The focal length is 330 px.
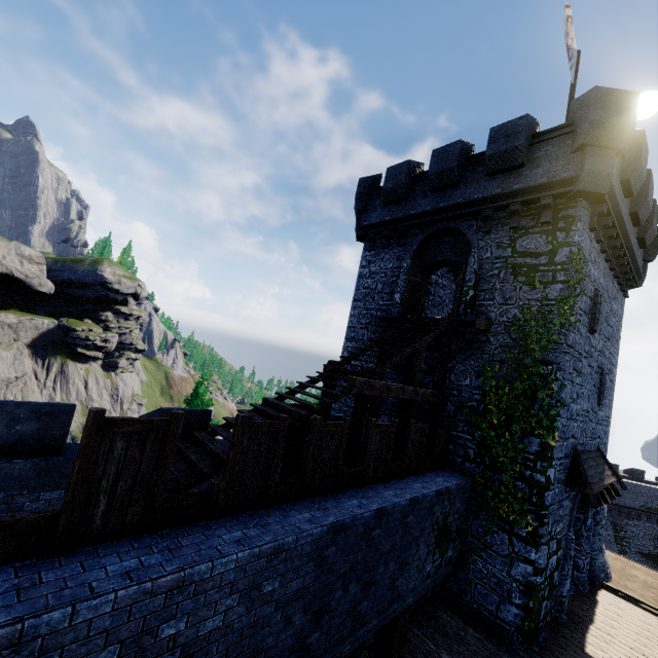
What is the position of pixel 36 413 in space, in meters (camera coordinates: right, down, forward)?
(-5.51, 1.60, 6.20)

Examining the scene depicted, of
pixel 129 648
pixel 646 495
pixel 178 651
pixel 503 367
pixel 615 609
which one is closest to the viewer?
pixel 129 648

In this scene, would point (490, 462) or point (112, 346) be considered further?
point (112, 346)

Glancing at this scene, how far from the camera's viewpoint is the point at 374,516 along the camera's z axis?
703 cm

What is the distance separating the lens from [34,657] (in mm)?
3064

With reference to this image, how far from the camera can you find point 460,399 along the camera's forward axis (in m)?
12.2

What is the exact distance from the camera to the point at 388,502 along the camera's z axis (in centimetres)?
763

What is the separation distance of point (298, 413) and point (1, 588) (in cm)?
509

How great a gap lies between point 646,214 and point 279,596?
61.2 feet

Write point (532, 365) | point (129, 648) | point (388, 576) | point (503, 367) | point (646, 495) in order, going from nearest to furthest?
point (129, 648) < point (388, 576) < point (532, 365) < point (503, 367) < point (646, 495)

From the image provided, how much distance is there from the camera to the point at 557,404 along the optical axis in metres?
10.2

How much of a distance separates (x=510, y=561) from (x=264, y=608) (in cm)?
867

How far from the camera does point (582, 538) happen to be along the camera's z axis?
13.7 m

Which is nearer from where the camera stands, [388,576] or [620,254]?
[388,576]

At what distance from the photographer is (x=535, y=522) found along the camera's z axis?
9852mm

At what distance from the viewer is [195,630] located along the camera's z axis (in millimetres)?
4230

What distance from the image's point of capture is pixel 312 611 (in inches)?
229

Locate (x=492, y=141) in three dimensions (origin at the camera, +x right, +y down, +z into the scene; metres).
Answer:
(6.24, -7.14, 12.52)

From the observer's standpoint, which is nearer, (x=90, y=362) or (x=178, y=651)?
(x=178, y=651)

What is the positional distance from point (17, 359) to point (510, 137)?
3147 inches

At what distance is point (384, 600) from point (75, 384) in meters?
82.3

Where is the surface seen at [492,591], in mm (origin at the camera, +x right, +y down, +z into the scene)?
(5070, 8122, 10172)

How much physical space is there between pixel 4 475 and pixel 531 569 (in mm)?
13086
